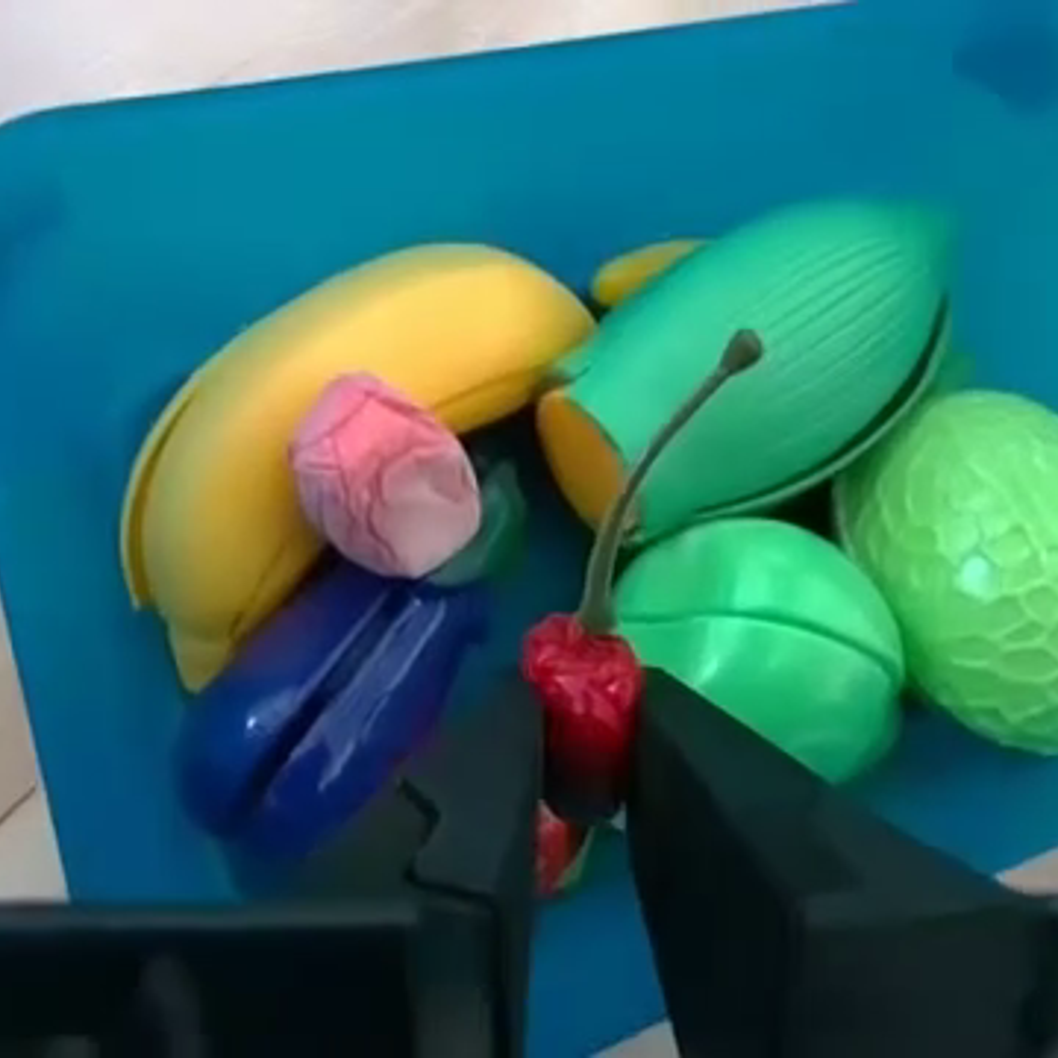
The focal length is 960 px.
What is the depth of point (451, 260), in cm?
18.0
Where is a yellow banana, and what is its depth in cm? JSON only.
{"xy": [336, 351], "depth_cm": 17.0}
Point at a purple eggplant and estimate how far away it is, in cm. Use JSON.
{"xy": [312, 706], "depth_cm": 16.5}
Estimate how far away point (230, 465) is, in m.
0.167
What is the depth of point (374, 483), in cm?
15.7
